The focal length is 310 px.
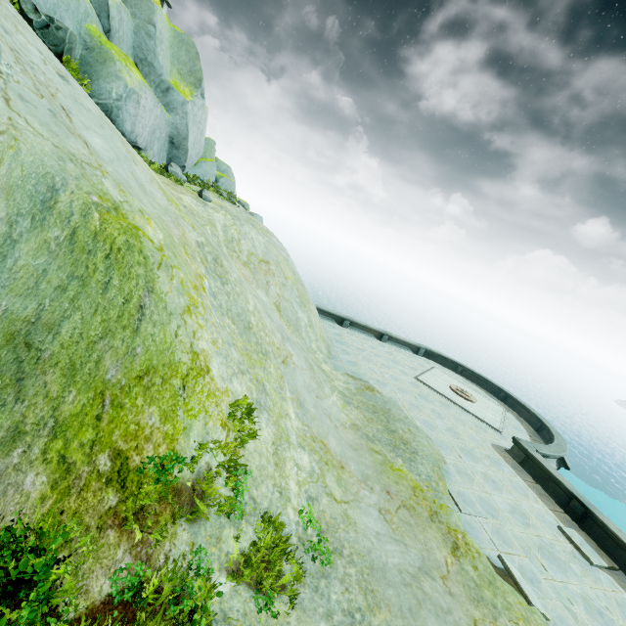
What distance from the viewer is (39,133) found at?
458 cm

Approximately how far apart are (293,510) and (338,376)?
362 inches

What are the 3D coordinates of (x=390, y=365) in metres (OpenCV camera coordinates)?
(5.34, 3.59, 21.50)

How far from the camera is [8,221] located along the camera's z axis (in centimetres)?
413

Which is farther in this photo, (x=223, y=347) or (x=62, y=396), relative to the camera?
(x=223, y=347)

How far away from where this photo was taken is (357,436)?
10.7 meters

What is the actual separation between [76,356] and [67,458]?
1360 millimetres

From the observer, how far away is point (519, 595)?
7520 millimetres

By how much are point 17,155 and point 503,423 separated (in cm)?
2454

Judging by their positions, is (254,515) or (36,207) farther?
(254,515)

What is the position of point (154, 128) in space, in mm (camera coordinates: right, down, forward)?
(-7792, -9038, 15344)

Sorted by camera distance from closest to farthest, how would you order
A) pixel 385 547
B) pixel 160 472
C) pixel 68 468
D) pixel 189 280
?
pixel 68 468, pixel 160 472, pixel 189 280, pixel 385 547

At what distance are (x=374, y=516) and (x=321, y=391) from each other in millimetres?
4536

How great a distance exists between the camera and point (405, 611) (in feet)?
19.4

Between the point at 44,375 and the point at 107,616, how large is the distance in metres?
3.06

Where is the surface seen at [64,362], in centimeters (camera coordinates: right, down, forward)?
(-345, 68, 434)

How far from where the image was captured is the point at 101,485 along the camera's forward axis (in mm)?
4402

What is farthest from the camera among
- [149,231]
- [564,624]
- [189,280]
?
[564,624]

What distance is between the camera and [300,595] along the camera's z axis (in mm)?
5348

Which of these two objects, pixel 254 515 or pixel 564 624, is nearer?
pixel 254 515

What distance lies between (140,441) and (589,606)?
42.1 feet

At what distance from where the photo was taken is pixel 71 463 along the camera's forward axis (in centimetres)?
423

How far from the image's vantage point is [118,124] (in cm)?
1276
